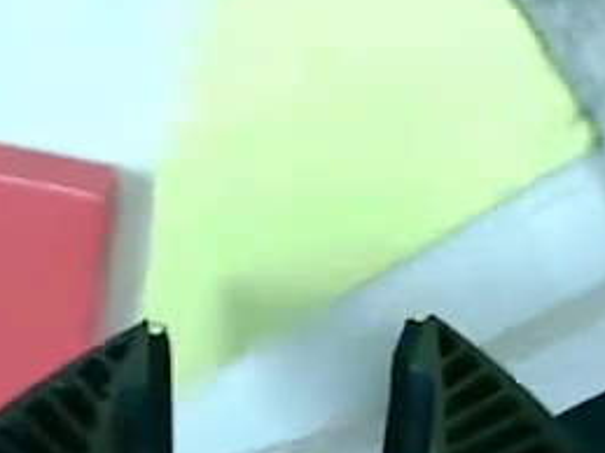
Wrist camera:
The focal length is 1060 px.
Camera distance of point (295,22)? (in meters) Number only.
0.125

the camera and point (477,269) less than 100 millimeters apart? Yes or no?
No.

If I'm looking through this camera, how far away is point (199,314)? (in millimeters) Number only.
143

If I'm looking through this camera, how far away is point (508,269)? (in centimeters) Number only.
14.1

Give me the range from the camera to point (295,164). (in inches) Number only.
5.3

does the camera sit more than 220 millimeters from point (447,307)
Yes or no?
No.

